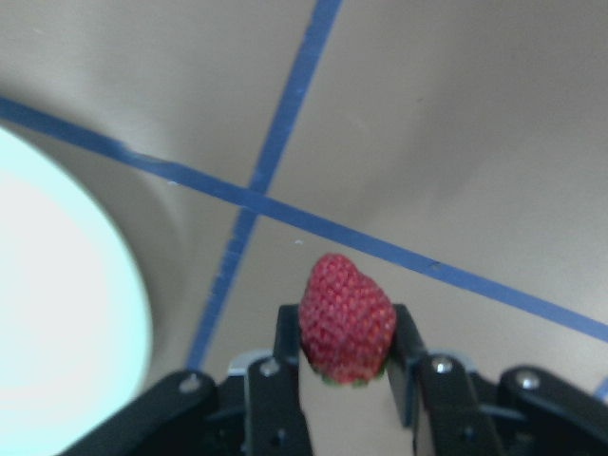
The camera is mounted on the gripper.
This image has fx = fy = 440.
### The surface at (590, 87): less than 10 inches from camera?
Yes

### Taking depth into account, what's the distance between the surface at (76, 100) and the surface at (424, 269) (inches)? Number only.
6.6

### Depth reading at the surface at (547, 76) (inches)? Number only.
7.1

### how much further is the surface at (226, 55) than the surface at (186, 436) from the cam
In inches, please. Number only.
2.8

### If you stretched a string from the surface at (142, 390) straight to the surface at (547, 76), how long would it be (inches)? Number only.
9.6

